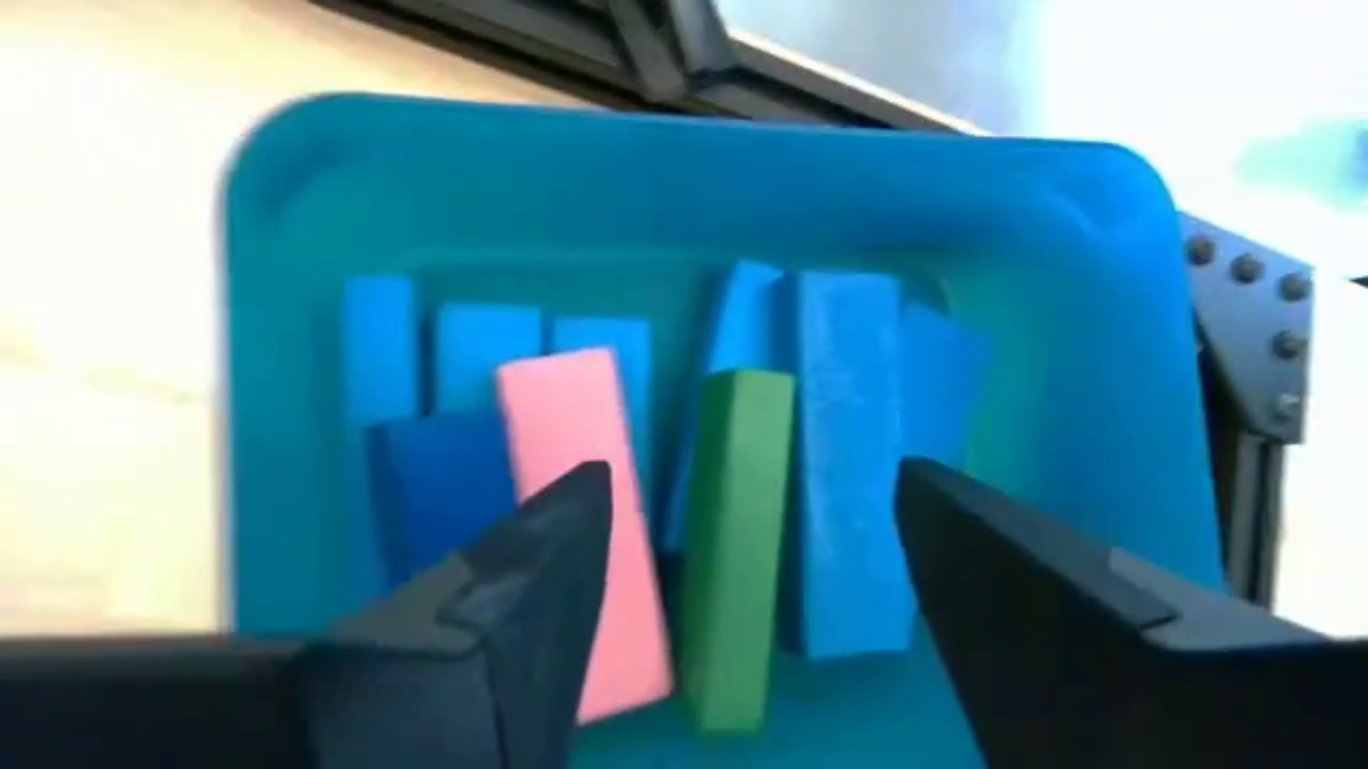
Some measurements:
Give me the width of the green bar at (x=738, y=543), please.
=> about 20 millimeters
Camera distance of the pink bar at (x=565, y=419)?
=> about 148 millimeters
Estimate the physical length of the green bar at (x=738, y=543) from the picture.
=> about 75 millimeters
